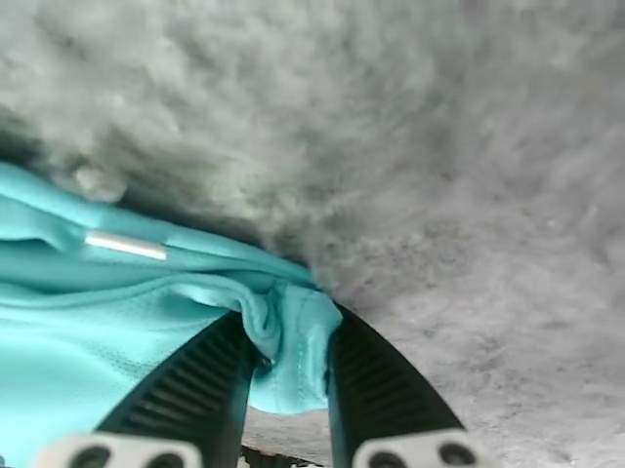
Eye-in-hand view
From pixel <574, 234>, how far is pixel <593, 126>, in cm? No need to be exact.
Roughly 3 centimetres in a straight line.
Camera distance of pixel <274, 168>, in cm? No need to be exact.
Around 8 centimetres.
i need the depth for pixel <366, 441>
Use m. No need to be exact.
It's 0.08 metres away.
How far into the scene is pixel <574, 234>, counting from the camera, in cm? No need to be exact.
9 centimetres or so.
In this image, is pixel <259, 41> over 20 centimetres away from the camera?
No.
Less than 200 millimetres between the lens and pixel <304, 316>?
Yes.
